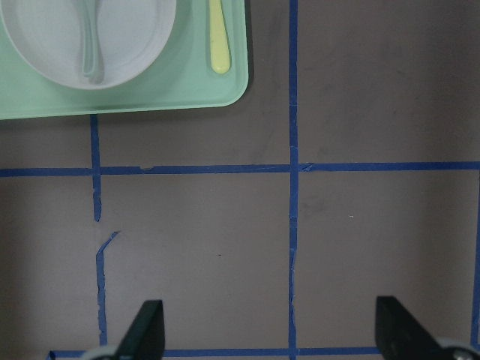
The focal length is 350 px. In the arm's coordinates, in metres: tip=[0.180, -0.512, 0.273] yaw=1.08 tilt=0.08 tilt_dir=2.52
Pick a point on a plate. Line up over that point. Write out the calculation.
Plate: at (43, 29)
Spot straight below the gripper: (251, 222)
Offset right in the picture ≈ -0.239 m
Offset up in the picture ≈ 0.239 m
Picture right, in the arm's axes = (cos(yaw), sin(yaw)) = (cos(1.08), sin(1.08)) = (0.471, 0.882)
Picture up, in the arm's axes = (-sin(yaw), cos(yaw)) = (-0.882, 0.471)
Move = offset right * picture right + offset up * picture up = -0.239 * (0.471, 0.882) + 0.239 * (-0.882, 0.471) = (-0.323, -0.098) m
New position = tip + move = (0.180, -0.512) + (-0.323, -0.098) = (-0.143, -0.610) m
Distance to move = sqrt((-0.323)^2 + (-0.098)^2) = 0.338 m
Lined up to begin with (within 0.02 m)? 0.338 >= 0.02, so no
